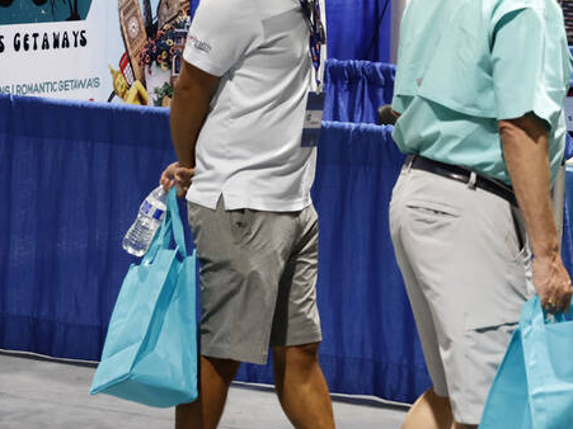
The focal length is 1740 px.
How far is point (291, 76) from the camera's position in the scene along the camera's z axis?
3.53m

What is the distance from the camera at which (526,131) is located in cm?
295

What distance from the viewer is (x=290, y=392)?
12.0 feet

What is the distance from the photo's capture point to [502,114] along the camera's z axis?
116 inches

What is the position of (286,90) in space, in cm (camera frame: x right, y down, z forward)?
(0, -25, 352)

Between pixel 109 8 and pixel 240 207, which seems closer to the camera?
pixel 240 207

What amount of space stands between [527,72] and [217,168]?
0.82m

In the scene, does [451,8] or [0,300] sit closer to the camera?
[451,8]

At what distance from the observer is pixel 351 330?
4.95 m

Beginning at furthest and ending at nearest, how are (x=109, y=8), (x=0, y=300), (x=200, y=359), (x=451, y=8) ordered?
(x=109, y=8) → (x=0, y=300) → (x=200, y=359) → (x=451, y=8)

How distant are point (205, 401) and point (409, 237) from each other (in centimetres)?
76

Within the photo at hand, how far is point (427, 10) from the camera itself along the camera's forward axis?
3.10 meters

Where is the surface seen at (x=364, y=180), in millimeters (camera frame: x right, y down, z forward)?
(218, -95, 4882)

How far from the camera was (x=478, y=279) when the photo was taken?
3.05 meters

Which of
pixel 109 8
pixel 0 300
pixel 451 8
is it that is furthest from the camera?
pixel 109 8

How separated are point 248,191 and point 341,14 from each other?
18.4 feet

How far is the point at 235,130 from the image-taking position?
3501 mm

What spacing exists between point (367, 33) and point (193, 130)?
5806 mm

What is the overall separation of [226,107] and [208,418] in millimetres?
661

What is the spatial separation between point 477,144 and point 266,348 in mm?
735

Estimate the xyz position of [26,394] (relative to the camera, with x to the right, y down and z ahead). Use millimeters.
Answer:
(-720, 497, 4918)

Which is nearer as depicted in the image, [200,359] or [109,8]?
[200,359]

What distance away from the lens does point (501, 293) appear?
3060mm
